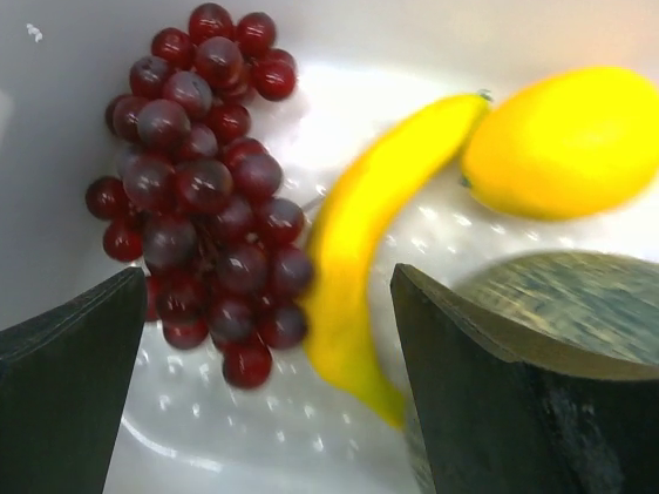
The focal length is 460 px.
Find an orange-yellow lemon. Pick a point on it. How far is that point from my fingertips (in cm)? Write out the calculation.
Where the fingertips would meet: at (268, 276), depth ≈ 14.9 cm
Orange-yellow lemon: at (565, 142), depth ≈ 18.4 cm
Forward = object depth − fingertip depth = 18.4 − 14.9 = 3.5 cm
Right of the fingertips ≈ 11.8 cm
Down from the fingertips ≈ -4.9 cm
Straight-line distance = √(forward² + right² + down²) = √(3.5² + 11.8² + (-4.9)²) = 13.2 cm
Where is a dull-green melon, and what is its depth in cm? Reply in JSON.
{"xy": [565, 295], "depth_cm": 13.3}
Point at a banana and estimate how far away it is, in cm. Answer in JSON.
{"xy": [372, 242], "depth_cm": 20.1}
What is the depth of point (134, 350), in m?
0.136
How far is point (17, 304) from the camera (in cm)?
17.3
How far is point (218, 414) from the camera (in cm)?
21.5
